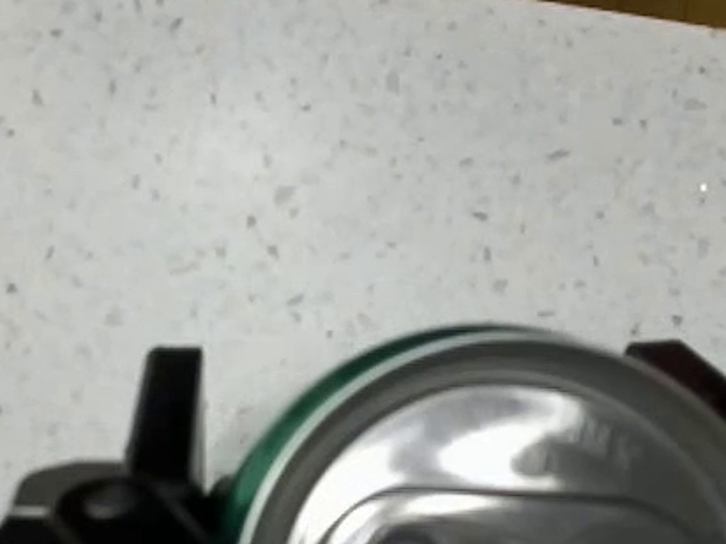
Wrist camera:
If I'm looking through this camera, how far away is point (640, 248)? I'd say 26 cm.
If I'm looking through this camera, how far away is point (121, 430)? I'd say 23 cm.
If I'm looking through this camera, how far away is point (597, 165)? I'd say 26 cm.
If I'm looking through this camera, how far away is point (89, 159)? I'd say 24 cm.
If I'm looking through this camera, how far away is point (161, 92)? I'd say 24 cm.
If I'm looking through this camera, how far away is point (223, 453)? I'd say 24 cm.
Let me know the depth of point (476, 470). 13 cm from the camera.
